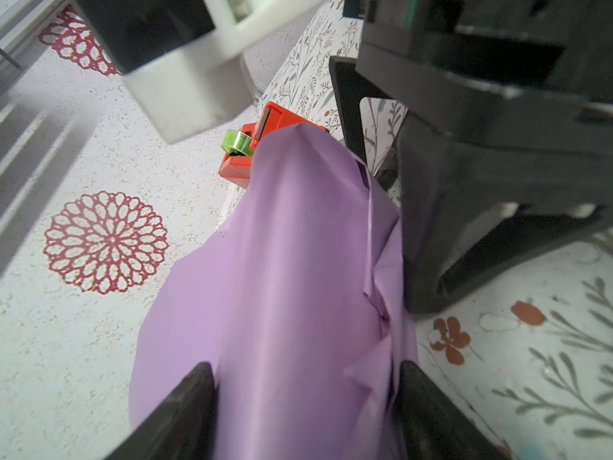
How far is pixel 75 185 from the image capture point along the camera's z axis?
0.442 meters

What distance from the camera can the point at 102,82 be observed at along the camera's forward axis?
50.4 centimetres

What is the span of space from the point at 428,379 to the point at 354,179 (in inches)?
2.66

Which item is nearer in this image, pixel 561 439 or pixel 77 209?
pixel 561 439

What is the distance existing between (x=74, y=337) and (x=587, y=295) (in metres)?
0.545

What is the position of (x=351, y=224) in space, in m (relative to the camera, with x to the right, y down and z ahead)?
(0.017, -0.002, 0.094)

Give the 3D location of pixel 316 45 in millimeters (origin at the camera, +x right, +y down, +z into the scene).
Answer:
(15, -265, 393)

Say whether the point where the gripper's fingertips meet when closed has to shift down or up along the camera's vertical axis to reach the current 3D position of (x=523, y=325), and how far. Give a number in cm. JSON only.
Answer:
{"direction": "up", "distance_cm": 2.0}

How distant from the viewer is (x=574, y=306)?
7.7cm

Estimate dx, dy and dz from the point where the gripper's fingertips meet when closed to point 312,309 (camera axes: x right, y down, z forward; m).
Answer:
(-0.001, -0.026, -0.014)

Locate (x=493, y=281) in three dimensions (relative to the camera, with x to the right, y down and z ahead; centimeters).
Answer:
(7.0, 1.8, 9.5)

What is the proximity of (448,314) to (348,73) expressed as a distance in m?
0.106

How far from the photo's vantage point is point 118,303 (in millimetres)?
429

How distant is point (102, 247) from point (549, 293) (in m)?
0.550

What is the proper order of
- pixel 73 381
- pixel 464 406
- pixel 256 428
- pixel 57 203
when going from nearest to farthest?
pixel 256 428
pixel 464 406
pixel 73 381
pixel 57 203

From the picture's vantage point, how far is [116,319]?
0.422 meters

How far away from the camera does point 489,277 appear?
0.085 metres

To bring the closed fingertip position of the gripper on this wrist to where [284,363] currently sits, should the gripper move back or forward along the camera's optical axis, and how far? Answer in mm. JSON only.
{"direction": "back", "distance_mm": 20}

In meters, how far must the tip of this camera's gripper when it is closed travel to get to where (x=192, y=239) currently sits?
0.483

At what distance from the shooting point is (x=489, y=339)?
0.090 metres

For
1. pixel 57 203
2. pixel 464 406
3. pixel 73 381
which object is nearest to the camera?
pixel 464 406

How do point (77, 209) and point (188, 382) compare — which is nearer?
point (188, 382)

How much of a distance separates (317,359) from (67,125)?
603 millimetres

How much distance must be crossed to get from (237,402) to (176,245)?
18.99 inches

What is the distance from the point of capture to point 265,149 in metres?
0.102

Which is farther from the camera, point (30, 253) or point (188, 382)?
point (30, 253)

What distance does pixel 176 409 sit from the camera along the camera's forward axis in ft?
0.236
